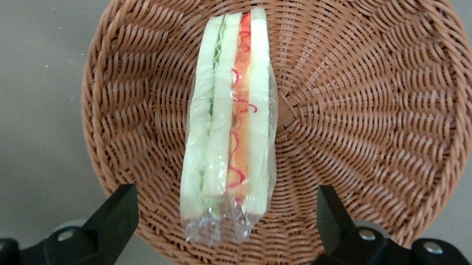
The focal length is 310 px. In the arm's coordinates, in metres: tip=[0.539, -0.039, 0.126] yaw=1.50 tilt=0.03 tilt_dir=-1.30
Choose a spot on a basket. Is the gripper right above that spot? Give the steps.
Basket: at (373, 60)
Spot straight below the gripper: (229, 189)
Error right in the image ≈ 0.112 m
Error up in the image ≈ 0.061 m
Image right, in the arm's axes = (cos(yaw), sin(yaw)) = (cos(1.50), sin(1.50)) = (0.071, 0.997)
Image up, in the arm's axes = (-sin(yaw), cos(yaw)) = (-0.997, 0.071)
Move = error right × image right + error up × image up = 0.112 × (0.071, 0.997) + 0.061 × (-0.997, 0.071) = (-0.053, 0.116) m
Goal = tip + move = (0.539, -0.039) + (-0.053, 0.116) = (0.486, 0.077) m
Length of the move = √((-0.053)² + 0.116²) = 0.128 m
Lined up (within 0.02 m)? 0.128 ≥ 0.02, so no
